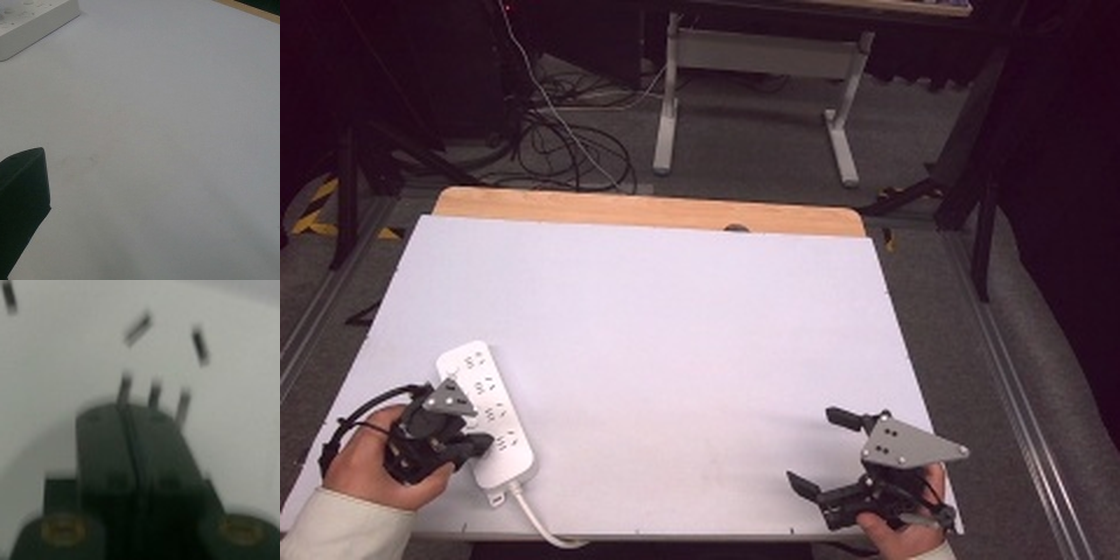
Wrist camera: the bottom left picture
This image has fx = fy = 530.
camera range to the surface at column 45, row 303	11.7 centimetres
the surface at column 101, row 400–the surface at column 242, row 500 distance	3.6 centimetres
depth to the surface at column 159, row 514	8.2 centimetres
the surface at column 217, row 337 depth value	12.1 centimetres
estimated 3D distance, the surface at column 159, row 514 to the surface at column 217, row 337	5.2 centimetres
